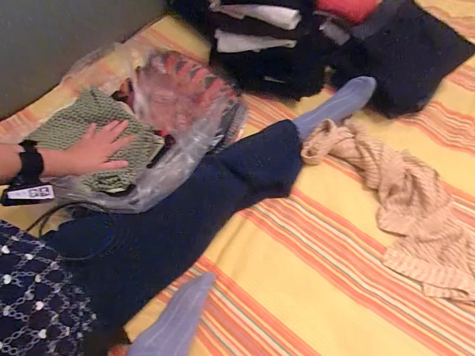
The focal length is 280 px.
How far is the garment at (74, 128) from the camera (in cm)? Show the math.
Edge pixels: (55, 112), (135, 180)
Physical span ≈ 22.5 cm
Apparent span = √((135 − 55)² + (180 − 112)²) = 105 px
Distance = focal length × physical span ÷ apparent span = 280 × 22.5 ÷ 105 = 60.0 cm
